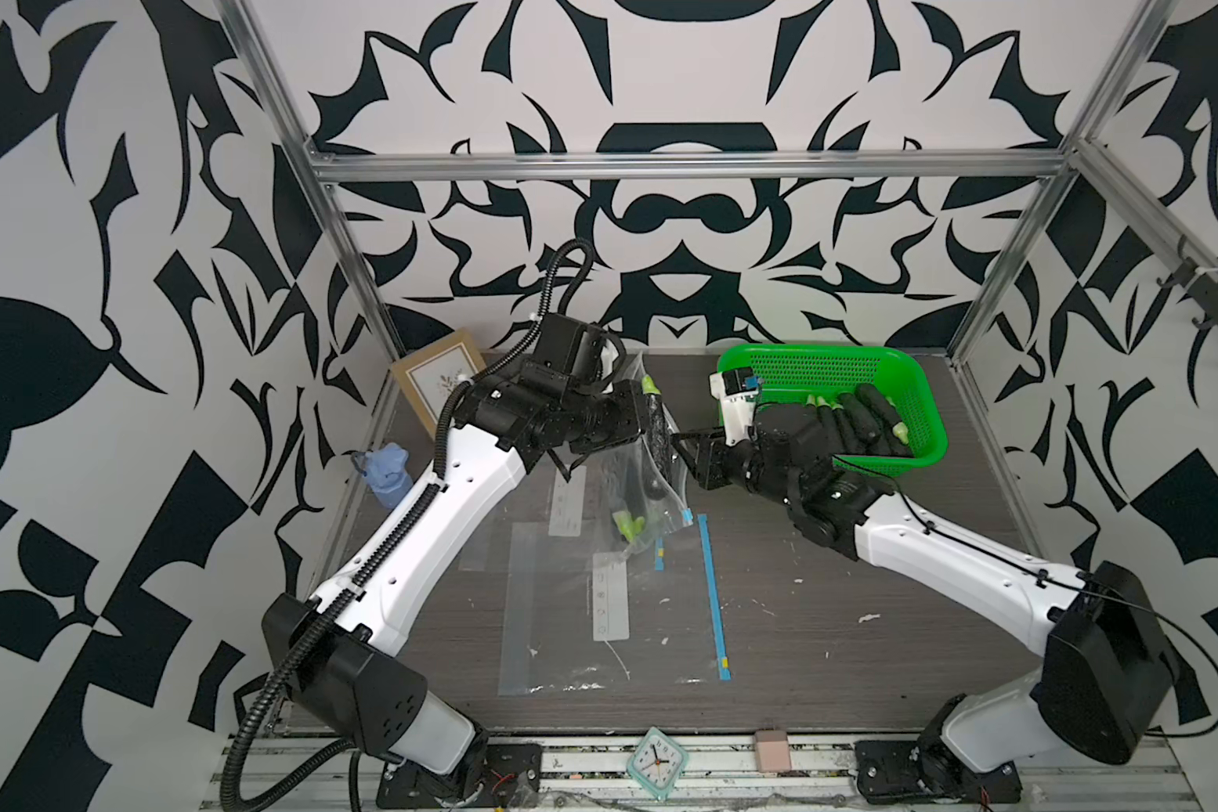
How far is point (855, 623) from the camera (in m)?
0.883
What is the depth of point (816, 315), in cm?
121.0
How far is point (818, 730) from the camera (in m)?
0.792
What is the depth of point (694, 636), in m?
0.875
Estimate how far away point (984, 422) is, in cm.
118.6
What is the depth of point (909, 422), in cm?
106.2
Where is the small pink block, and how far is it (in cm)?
(772, 753), 76.0 cm
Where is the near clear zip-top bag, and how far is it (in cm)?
(584, 605), 89.7 cm
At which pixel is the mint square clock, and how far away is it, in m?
(657, 763), 0.747 m
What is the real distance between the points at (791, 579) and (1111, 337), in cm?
59.0
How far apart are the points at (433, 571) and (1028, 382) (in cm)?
104.6
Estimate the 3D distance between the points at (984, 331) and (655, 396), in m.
0.793
